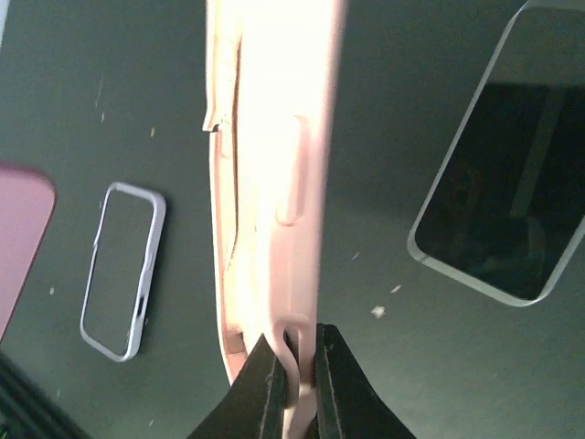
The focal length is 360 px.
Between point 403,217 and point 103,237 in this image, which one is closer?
point 403,217

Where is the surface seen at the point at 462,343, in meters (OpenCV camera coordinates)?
(0.095, 0.067, 0.195)

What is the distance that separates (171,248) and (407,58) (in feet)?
0.758

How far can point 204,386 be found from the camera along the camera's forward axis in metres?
0.281

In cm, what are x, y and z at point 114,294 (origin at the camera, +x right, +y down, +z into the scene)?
(-15.9, 6.8, 32.5)

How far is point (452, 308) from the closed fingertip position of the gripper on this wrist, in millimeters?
137

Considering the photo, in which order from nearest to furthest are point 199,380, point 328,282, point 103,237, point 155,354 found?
point 328,282
point 199,380
point 155,354
point 103,237

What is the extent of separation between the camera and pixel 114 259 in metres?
0.327

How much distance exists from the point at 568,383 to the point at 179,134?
31.1cm

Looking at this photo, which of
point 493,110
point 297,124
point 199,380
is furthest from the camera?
point 199,380

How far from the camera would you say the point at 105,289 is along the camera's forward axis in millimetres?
332

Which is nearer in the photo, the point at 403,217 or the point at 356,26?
the point at 403,217

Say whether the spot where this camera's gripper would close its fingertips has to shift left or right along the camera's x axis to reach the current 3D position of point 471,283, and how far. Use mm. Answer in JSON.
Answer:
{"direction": "right", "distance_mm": 96}

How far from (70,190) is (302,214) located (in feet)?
1.338

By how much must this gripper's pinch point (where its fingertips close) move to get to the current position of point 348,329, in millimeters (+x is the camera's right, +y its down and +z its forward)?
(35, 36, 131)

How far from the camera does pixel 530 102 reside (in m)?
0.184

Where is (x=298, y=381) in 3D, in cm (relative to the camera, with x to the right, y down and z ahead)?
(0.2, 3.1, 6.8)

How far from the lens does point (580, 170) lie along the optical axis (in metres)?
0.173

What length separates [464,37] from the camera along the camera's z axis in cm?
20.4

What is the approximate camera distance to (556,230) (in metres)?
0.175

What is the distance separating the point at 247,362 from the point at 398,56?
0.214m

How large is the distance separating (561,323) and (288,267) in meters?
0.180

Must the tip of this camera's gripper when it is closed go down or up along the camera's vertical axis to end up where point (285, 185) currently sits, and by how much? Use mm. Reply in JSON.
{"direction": "up", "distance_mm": 39}

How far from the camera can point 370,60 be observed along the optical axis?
23.1 cm

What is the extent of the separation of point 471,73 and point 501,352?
15.4 cm

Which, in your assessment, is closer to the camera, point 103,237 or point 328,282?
point 328,282

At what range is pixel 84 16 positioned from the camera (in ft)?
1.301
